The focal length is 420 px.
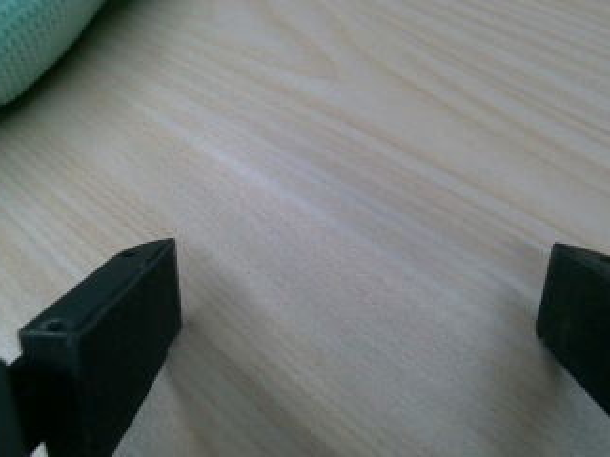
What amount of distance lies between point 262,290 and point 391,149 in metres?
0.057

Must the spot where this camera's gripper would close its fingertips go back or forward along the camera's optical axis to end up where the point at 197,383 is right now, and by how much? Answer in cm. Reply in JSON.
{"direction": "back", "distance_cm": 1.8}

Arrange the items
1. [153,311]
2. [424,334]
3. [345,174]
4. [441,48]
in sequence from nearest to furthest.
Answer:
[153,311]
[424,334]
[345,174]
[441,48]

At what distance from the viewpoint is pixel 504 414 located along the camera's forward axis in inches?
3.50

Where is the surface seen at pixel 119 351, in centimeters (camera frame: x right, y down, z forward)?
(-2.8, 1.9, 6.3)

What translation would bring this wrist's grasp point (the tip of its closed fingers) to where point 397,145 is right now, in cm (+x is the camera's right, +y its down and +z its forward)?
(1.6, -3.1, 1.2)

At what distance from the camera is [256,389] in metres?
0.093

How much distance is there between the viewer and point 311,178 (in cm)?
11.9

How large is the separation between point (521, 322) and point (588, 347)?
27 millimetres

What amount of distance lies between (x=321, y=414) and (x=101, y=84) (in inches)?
4.87

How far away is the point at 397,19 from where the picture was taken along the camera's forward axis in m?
0.152

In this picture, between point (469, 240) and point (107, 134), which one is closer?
point (469, 240)

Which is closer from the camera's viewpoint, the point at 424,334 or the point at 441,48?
the point at 424,334

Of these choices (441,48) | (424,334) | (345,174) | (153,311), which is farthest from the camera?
(441,48)

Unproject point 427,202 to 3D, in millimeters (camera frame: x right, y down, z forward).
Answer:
(34, -7, 115)

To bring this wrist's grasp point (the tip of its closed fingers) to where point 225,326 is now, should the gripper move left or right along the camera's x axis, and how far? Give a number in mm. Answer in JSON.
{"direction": "left", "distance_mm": 31}

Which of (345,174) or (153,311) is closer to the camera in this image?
(153,311)

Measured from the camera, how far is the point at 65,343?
5.3 cm

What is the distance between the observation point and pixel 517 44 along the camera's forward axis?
0.474ft

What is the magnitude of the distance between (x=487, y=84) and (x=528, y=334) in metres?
0.083

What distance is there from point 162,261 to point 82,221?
52mm

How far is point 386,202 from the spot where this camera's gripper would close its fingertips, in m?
0.017

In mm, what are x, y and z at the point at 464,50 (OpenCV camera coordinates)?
(56, -63, 144)

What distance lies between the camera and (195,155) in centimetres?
12.4

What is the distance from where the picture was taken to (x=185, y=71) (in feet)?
0.464

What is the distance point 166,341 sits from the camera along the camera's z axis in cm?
8.4
